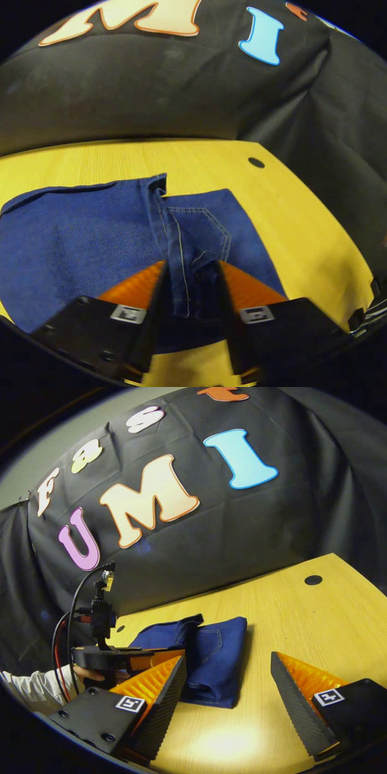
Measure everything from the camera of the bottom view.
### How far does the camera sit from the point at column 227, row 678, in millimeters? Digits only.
258

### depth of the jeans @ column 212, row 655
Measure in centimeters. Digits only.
33.1

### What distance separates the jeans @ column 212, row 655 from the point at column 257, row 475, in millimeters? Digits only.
600

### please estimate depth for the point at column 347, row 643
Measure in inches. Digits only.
7.8

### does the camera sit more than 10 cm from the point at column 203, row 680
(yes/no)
yes

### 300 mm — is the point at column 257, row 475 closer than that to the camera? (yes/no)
no

